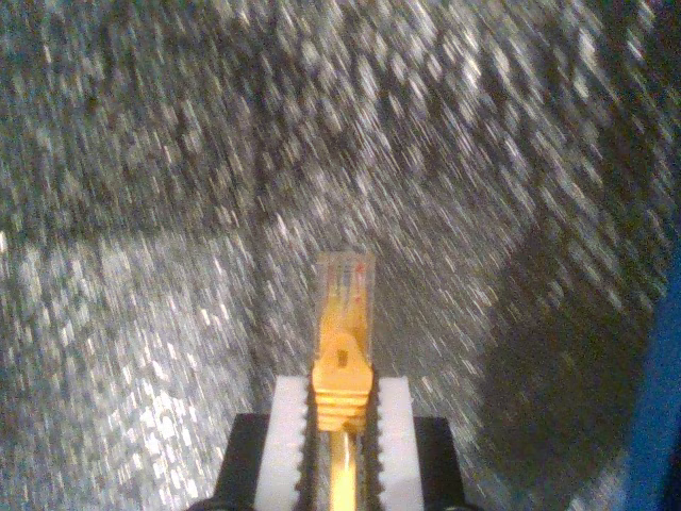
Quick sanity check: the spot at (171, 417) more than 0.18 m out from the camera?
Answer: yes
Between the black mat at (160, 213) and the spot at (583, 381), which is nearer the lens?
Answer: the black mat at (160, 213)
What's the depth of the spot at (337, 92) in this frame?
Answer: 0.213 m
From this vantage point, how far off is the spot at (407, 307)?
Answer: 0.258 m
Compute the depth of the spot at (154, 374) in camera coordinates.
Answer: 0.233 m
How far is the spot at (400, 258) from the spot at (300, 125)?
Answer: 0.066 m
